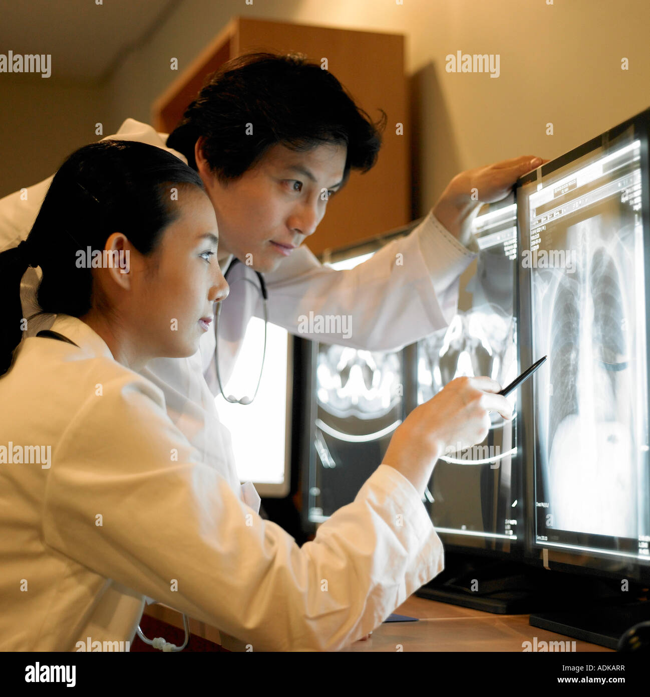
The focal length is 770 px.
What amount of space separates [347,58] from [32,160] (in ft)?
8.06

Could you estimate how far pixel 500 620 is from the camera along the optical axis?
3.47ft

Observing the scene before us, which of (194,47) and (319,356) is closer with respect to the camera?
(319,356)

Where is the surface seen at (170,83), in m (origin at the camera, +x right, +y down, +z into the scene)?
(-0.64, -1.09, 3.17)

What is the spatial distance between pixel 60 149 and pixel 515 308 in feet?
10.6

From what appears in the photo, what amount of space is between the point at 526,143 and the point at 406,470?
805 mm

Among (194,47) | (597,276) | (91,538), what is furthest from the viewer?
(194,47)

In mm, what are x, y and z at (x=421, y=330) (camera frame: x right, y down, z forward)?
(173, -33, 1371)

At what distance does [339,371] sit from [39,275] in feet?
2.27

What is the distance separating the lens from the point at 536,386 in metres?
1.03

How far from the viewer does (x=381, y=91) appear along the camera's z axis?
1.74 meters

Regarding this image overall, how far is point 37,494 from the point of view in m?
0.77

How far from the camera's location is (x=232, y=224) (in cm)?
129

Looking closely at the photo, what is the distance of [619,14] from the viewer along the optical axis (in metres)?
1.18

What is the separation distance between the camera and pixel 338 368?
1.61 metres

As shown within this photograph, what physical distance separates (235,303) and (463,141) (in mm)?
577

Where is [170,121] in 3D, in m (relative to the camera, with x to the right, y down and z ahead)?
(-0.49, -0.72, 2.45)

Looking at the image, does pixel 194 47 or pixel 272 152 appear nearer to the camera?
pixel 272 152

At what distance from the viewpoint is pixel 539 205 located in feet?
3.48

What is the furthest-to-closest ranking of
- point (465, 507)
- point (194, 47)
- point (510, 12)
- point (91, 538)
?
point (194, 47) → point (510, 12) → point (465, 507) → point (91, 538)

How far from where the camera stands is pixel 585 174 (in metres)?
0.95

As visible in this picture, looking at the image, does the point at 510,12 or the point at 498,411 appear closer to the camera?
the point at 498,411

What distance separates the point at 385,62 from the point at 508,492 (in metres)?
1.07
